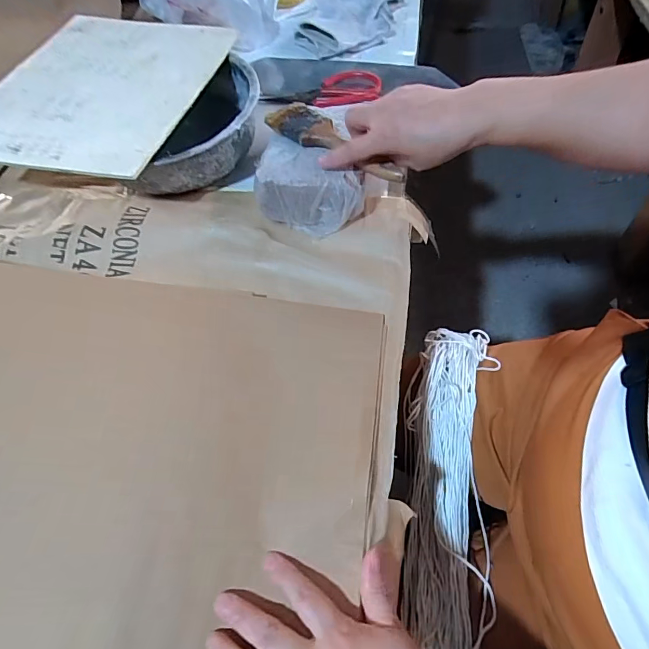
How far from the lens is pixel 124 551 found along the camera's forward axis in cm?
31.2

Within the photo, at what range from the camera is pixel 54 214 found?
0.54m

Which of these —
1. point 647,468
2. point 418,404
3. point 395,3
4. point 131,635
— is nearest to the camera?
point 647,468

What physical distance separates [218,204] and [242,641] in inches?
16.41

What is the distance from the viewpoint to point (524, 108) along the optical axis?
1.084ft

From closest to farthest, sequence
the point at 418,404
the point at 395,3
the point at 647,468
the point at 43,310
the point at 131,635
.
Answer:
the point at 647,468, the point at 131,635, the point at 43,310, the point at 418,404, the point at 395,3

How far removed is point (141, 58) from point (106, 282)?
329mm

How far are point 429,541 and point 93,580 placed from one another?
30.7cm

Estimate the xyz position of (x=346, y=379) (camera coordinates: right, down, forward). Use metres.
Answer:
(0.024, 0.050, 0.381)

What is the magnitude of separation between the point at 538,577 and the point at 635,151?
1.253ft

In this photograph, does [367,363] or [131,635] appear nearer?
[131,635]

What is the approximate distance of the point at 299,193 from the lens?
43.1 centimetres

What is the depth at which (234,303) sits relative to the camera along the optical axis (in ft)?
1.31

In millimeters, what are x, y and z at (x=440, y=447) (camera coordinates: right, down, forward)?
(135, 139, 458)

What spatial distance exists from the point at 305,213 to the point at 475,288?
2.876 ft

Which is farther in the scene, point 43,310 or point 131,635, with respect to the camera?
point 43,310

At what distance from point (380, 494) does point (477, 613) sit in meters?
0.17

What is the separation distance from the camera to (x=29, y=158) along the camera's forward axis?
46.3 centimetres

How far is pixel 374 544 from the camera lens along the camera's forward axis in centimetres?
31.5

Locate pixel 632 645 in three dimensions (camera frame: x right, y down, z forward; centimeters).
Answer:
(19.5, 20.2, 23.9)

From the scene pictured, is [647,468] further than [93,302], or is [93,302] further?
[93,302]

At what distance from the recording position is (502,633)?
357 millimetres

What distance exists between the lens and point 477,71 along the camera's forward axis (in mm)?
1891
